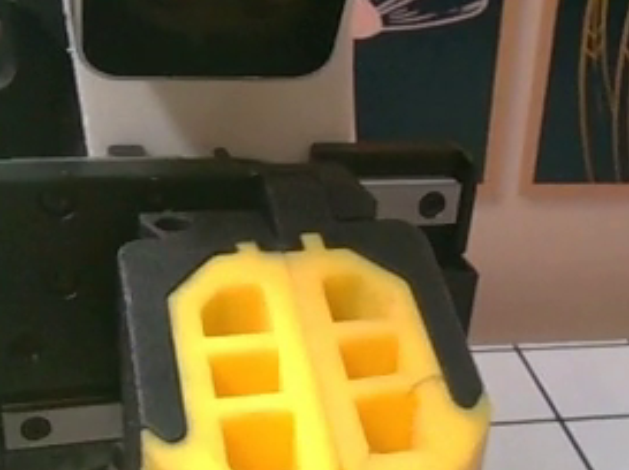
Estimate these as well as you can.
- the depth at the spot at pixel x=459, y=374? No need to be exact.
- ~134 mm
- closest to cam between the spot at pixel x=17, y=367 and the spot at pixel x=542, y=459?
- the spot at pixel x=17, y=367
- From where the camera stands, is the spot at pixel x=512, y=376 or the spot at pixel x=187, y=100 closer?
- the spot at pixel x=187, y=100
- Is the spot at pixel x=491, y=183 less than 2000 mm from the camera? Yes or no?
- yes
